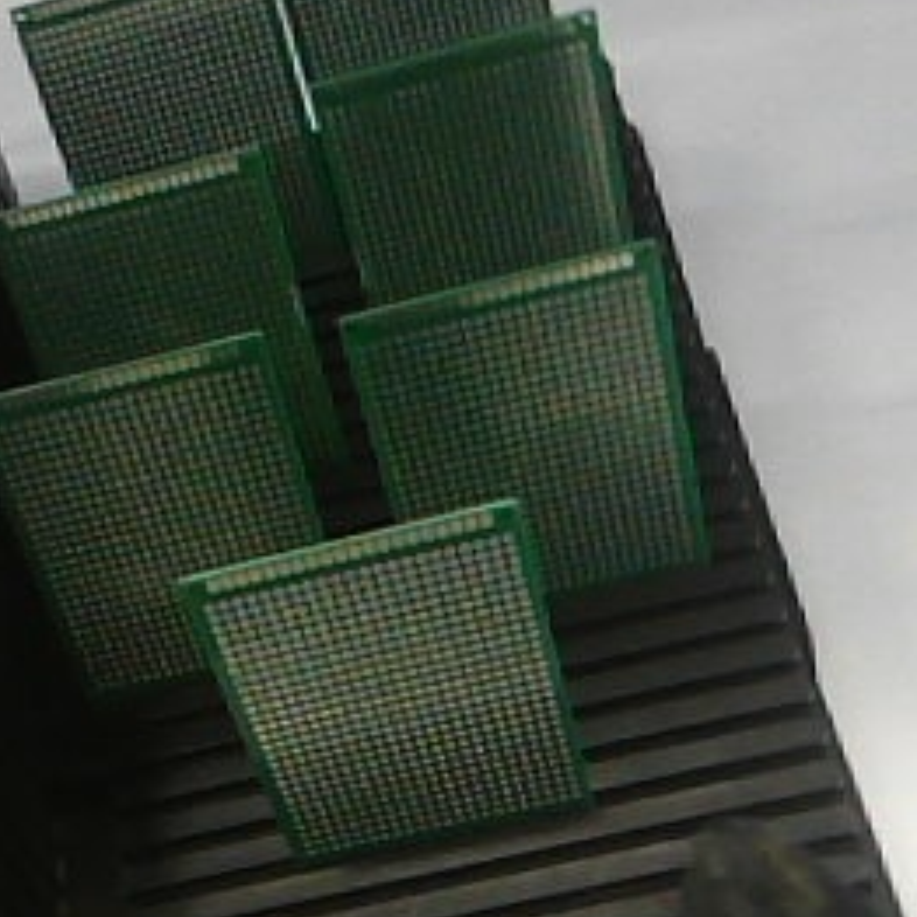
**Question:** width of the thin green circuit board at [386, 663] in metres?
**Answer:** 0.059 m.

**Question:** Where along the depth axis is the thin green circuit board at [386, 663], counting from the camera in metres?
**Answer:** 0.305 m.

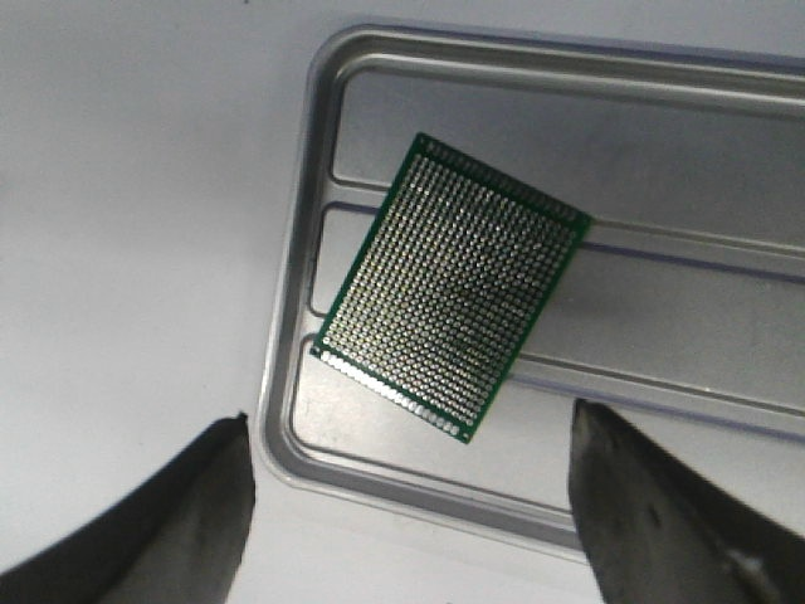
**Question:** Where along the depth axis is the tray at [672, 321], counting from the camera in metres?
**Answer:** 0.184 m.

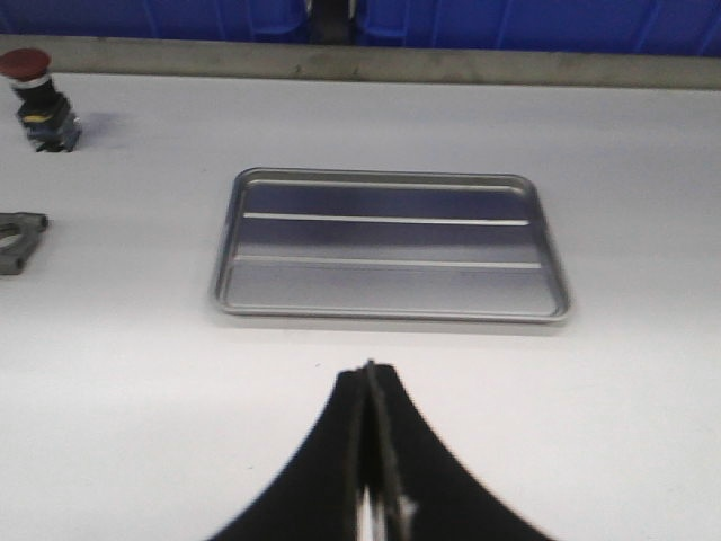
**Question:** Where along the depth axis is the tray at [434, 247], counting from the camera in metres?
**Answer:** 0.402 m.

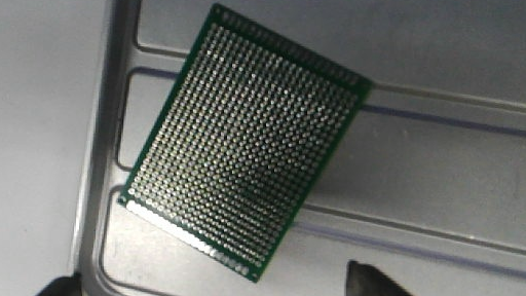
**Question:** Where along the depth axis is the thin green circuit board at [259, 110], counting from the camera in metres?
**Answer:** 0.176 m.

